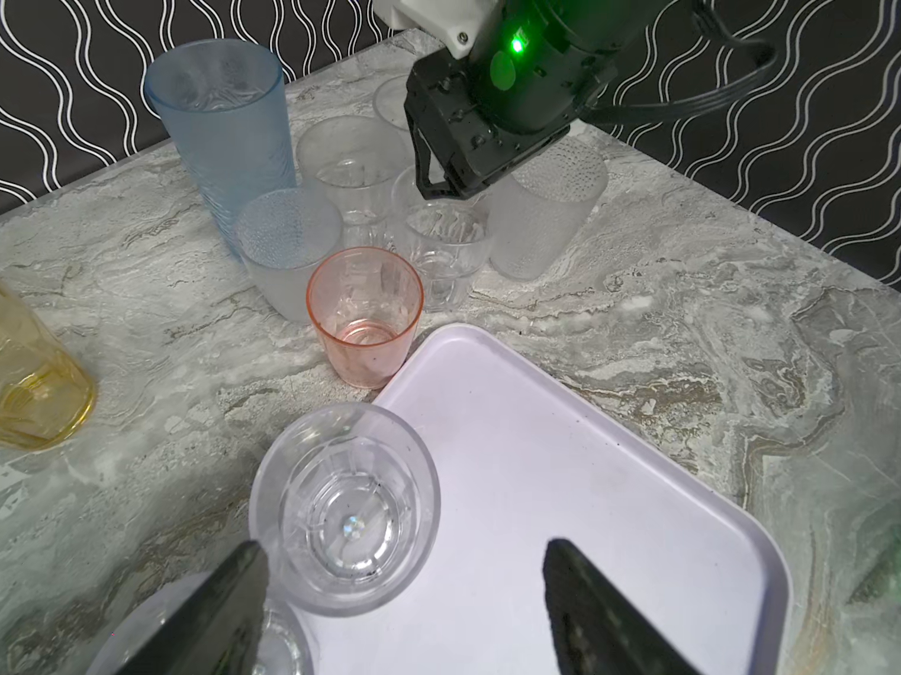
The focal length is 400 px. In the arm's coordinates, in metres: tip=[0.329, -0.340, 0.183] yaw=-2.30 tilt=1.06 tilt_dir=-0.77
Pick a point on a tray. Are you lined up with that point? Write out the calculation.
Tray: pixel (545, 471)
Where the gripper would land if lowered vertically: (395, 584)
Error right in the picture ≈ 0.106 m
Error up in the picture ≈ 0.068 m
Picture right, in the arm's axes = (cos(yaw), sin(yaw)) = (cos(-2.30), sin(-2.30)) = (-0.666, -0.746)
Picture up, in the arm's axes = (-sin(yaw), cos(yaw)) = (0.746, -0.666)
Move = error right · picture right + error up · picture up = 0.106 · (-0.666, -0.746) + 0.068 · (0.746, -0.666) = (-0.020, -0.124) m
Goal = tip + move = (0.329, -0.340) + (-0.020, -0.124) = (0.309, -0.464) m
Distance to move = √((-0.020)² + (-0.124)²) = 0.126 m
Lined up (within 0.02 m)? 0.126 ≥ 0.02, so no
